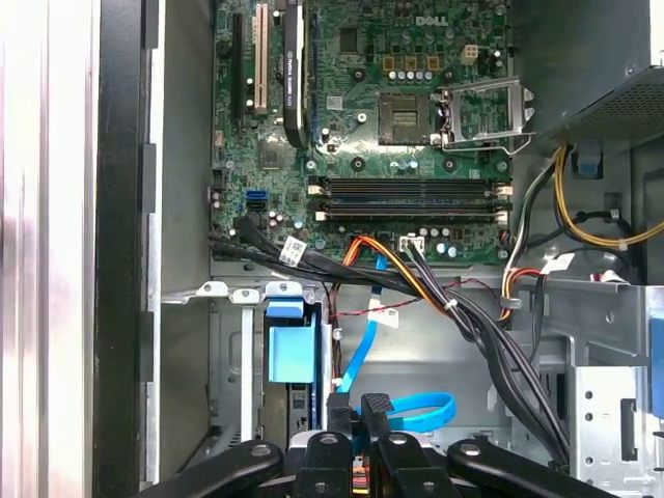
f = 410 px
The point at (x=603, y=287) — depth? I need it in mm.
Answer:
The point at (x=603, y=287) sits about 210 mm away.
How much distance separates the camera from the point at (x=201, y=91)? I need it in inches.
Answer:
The camera is 12.3 in from the point at (x=201, y=91).
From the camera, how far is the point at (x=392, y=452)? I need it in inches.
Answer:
It's 4.2 in away.
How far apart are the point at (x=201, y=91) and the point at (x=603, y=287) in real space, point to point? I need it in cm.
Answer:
They're about 29.6 cm apart.
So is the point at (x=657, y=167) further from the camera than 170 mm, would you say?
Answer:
Yes.
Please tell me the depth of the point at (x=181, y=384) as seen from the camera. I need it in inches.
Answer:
About 10.8 in from the camera.
